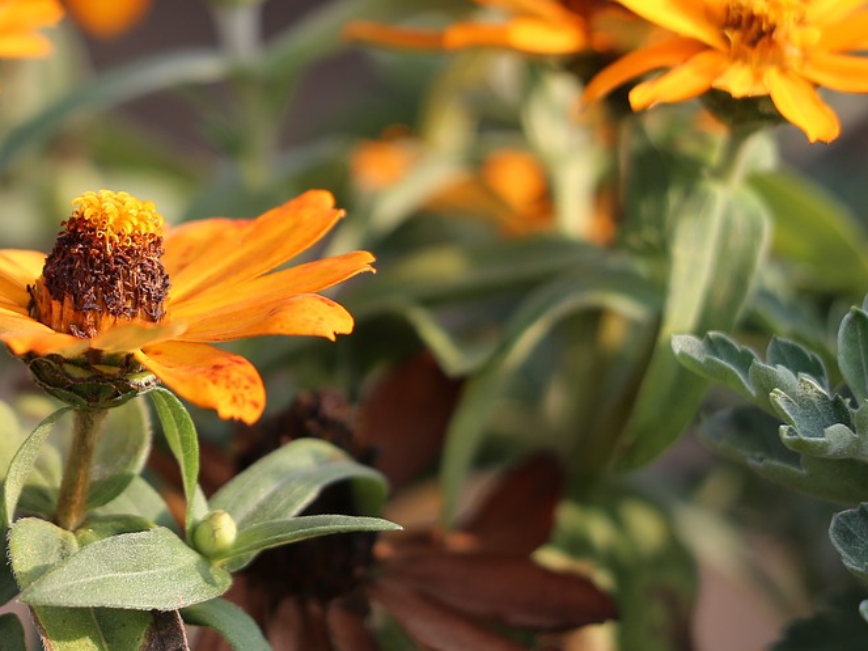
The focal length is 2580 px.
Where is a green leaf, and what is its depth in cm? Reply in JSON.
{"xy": [695, 309], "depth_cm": 22.3}
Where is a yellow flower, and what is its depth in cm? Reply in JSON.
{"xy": [131, 291], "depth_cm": 20.3}
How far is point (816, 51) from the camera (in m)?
0.22
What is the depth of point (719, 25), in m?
0.22
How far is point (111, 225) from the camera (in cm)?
20.4
